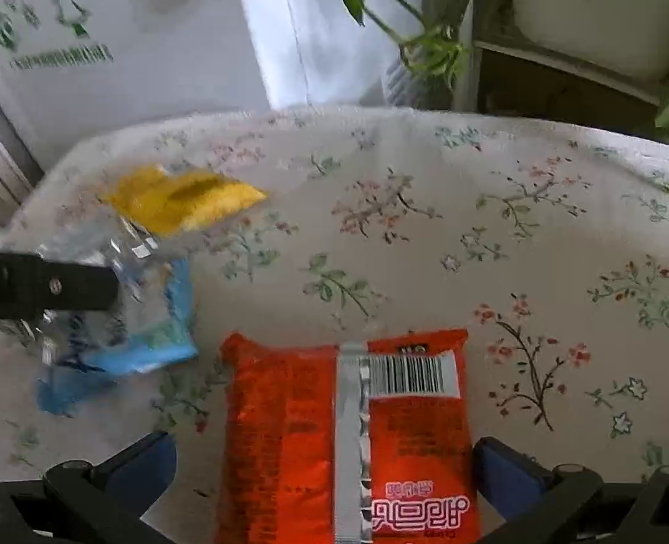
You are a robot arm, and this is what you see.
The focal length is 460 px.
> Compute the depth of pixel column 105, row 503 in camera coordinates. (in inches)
3
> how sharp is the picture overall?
a bit soft and grainy
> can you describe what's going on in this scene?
a robot gripper is positioned around a red-orange packet on a table covered with a floral cloth. off to the left there's a yellow wrapper and a clear and blue package, with a dark gripper-like part reaching in from the edge. some green plant leaves hang down at the top, in front of a pale background.
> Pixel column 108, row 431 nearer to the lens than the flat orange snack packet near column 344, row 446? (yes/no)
no
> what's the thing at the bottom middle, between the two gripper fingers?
it's a shiny red-orange snack packet with a silver strip down its back.
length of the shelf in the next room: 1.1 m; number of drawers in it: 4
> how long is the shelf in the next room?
1.1 m
